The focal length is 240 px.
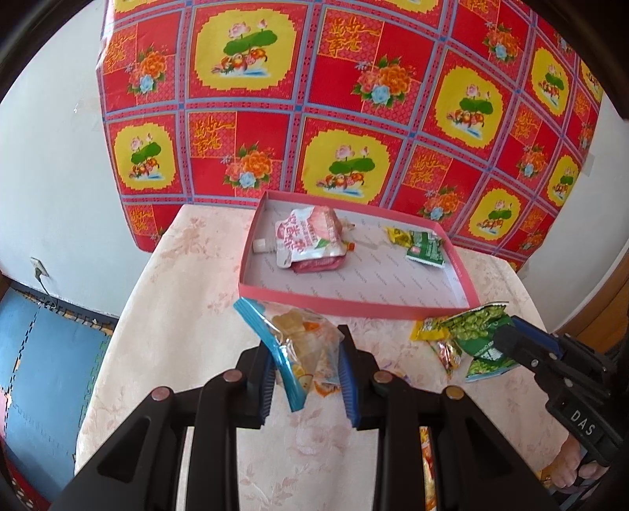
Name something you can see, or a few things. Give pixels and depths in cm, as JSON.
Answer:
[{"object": "yellow wrapper", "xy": [397, 235], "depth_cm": 32.3}, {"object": "small green sachet", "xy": [427, 250], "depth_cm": 29.3}, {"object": "worktop", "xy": [165, 315], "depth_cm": 19.9}]

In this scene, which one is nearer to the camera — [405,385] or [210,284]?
[405,385]

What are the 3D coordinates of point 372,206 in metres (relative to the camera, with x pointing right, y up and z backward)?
(0.099, 0.090, -0.335)

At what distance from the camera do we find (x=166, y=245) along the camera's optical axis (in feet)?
0.848

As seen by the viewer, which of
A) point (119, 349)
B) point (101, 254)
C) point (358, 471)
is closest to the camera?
point (358, 471)

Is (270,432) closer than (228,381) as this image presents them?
No

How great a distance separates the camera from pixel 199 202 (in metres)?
0.333

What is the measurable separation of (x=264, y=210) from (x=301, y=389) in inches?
11.03

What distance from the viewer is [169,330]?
19.0cm

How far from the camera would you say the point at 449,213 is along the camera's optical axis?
1.101 feet

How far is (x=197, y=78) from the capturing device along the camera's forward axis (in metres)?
0.196

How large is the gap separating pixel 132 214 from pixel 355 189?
0.369m

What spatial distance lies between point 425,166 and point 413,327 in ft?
0.712

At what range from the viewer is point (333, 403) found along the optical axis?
0.571ft

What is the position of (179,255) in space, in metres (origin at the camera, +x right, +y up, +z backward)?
(-0.145, 0.015, -0.253)

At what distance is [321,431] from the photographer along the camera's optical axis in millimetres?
157

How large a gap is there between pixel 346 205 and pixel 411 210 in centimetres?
10.5

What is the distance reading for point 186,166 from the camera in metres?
0.284
